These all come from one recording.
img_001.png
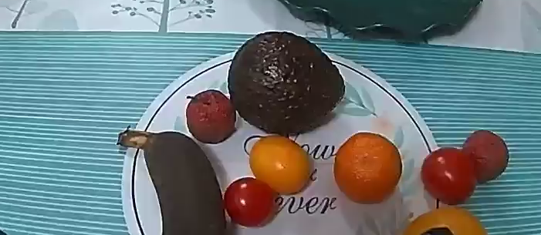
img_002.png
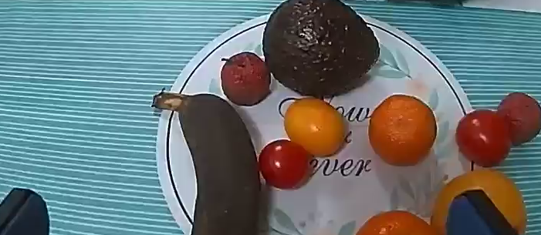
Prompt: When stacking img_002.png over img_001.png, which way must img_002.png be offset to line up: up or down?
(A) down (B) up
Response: (A)

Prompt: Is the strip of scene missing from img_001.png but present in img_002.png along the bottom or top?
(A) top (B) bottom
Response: (B)

